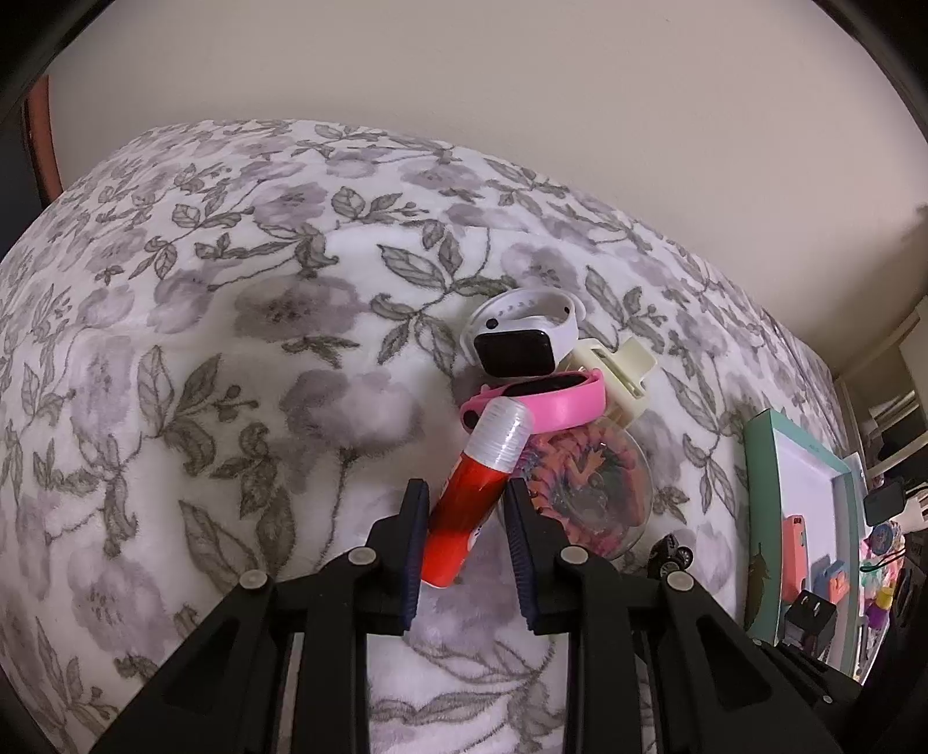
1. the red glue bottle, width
1.7 centimetres
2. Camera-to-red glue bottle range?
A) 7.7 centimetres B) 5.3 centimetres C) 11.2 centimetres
C
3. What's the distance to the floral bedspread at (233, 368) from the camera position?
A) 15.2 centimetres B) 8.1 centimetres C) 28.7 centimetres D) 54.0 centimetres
A
